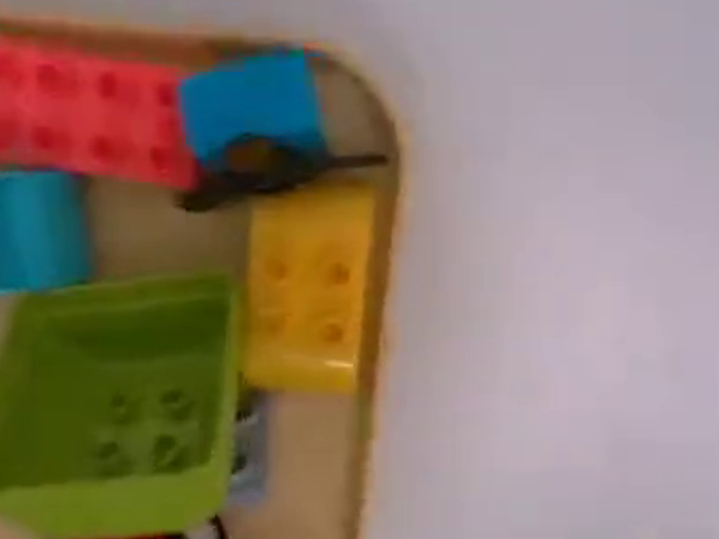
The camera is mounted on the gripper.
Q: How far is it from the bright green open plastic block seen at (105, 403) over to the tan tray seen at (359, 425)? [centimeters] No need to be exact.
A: 7 cm
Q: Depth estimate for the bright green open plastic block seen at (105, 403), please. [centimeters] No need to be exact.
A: 19 cm
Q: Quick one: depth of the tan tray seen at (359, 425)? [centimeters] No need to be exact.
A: 21 cm
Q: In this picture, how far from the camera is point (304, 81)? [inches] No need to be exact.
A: 7 in
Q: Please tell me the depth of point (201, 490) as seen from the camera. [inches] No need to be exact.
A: 7 in
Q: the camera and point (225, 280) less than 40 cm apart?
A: yep
